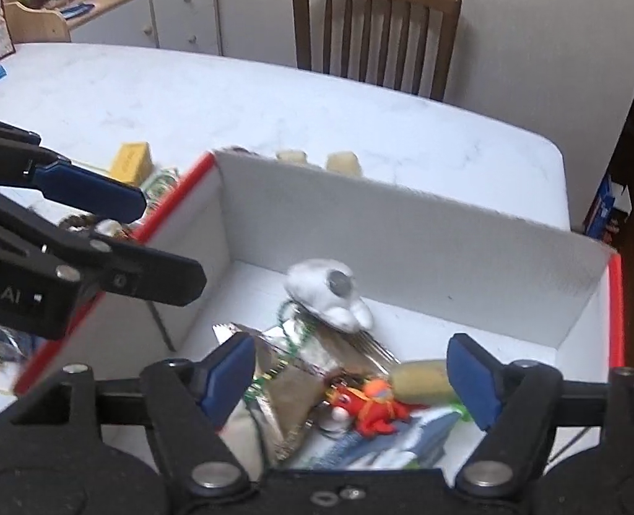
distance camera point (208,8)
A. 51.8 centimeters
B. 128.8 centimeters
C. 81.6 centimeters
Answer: B
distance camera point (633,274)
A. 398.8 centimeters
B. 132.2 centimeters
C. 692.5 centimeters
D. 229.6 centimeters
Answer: B
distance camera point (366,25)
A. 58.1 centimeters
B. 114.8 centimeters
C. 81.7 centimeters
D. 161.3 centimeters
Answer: B
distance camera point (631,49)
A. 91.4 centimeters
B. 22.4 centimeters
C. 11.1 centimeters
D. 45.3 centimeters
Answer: A
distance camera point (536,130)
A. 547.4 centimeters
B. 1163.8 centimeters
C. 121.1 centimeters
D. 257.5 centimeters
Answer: C
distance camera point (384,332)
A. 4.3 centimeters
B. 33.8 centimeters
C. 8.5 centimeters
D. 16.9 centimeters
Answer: B
